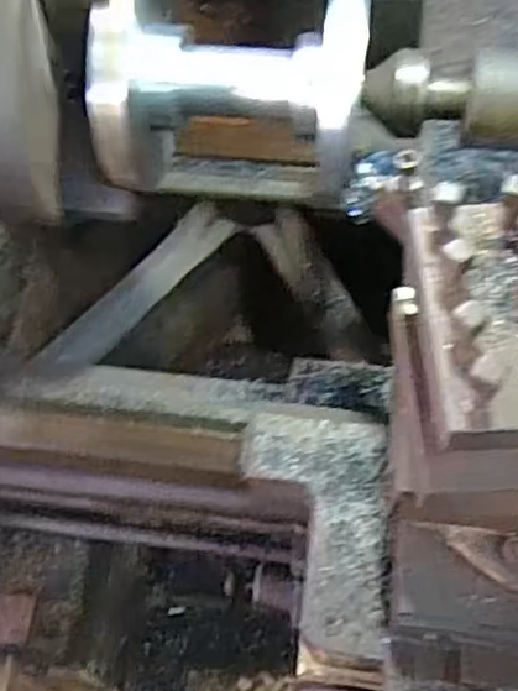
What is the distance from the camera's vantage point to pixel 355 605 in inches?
22.16

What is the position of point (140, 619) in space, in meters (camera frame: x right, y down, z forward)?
(-0.210, 0.485, 1.390)

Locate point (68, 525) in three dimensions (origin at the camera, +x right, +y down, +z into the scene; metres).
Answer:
(-0.226, 0.214, 0.931)

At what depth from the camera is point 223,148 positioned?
857 millimetres

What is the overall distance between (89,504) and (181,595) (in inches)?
24.44

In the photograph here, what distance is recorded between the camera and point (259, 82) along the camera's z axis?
55.2cm

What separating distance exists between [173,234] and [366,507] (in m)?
0.425

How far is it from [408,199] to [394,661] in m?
0.314

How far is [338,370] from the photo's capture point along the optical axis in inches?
28.26

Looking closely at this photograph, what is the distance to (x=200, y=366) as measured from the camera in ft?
3.439

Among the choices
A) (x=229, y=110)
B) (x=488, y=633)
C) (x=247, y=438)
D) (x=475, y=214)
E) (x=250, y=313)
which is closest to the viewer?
(x=475, y=214)

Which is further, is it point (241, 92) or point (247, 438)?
point (247, 438)

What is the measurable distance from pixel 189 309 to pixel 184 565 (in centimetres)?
60.5

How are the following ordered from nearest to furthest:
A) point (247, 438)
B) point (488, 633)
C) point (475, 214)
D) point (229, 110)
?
point (475, 214) < point (488, 633) < point (229, 110) < point (247, 438)

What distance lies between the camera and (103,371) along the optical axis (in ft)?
2.450

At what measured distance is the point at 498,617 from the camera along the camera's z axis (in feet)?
1.687

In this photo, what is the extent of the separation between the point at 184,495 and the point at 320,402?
0.643 feet

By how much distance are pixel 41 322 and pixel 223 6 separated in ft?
6.432

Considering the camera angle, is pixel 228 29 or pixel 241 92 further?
pixel 228 29

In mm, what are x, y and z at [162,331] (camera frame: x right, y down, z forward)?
(-120, -17, 980)

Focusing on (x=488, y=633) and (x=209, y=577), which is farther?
(x=209, y=577)

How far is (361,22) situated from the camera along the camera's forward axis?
1.648ft

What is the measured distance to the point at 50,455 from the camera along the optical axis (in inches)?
29.15
